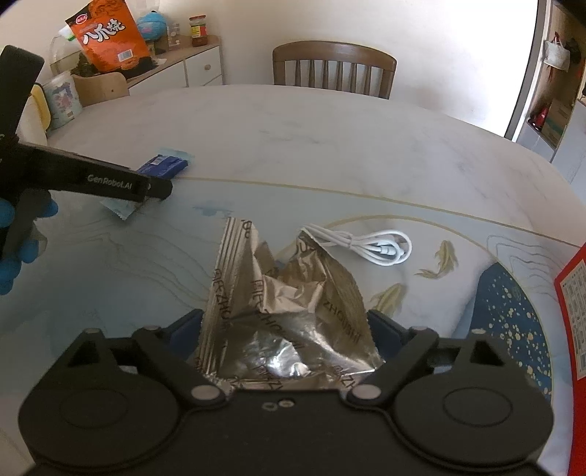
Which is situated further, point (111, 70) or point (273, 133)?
point (111, 70)

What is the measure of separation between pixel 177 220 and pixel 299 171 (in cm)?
12.2

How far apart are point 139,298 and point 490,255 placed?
0.283 metres

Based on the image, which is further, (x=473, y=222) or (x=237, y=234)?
(x=473, y=222)

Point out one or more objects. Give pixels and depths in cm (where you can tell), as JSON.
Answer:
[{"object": "white cable", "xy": [370, 245]}, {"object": "silver bag", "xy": [282, 311], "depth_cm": 12.0}]

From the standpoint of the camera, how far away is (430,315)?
160 mm

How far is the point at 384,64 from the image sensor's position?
76.2 cm

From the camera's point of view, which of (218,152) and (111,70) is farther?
(111,70)

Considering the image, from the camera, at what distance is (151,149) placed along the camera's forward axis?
294 mm

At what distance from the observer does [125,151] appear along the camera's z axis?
30.0cm

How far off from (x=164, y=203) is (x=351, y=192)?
168 millimetres

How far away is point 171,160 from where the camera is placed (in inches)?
9.82

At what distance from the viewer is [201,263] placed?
0.187m

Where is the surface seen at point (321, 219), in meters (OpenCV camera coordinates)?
(0.028, -0.026, 0.214)

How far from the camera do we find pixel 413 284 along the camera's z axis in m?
0.176

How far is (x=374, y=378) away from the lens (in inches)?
2.40

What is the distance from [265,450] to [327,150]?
0.943 ft

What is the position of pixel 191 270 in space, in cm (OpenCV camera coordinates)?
(-6.6, 1.3, 18.3)
